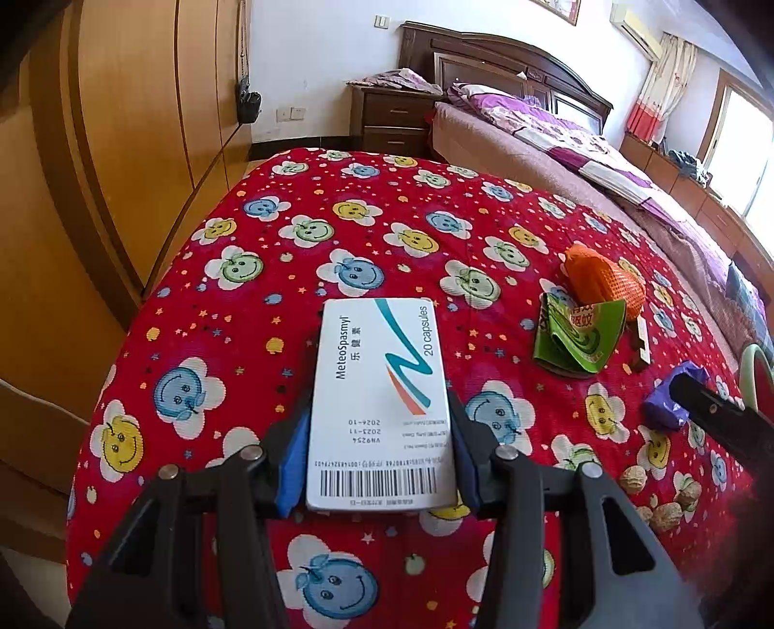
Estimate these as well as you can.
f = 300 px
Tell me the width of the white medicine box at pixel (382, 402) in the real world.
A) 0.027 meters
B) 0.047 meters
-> B
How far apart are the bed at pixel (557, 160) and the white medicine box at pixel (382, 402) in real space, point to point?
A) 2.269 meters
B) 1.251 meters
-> B
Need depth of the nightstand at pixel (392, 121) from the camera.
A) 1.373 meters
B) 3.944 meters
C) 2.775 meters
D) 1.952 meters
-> A
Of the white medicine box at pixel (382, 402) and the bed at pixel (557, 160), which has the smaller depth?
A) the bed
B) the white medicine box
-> B
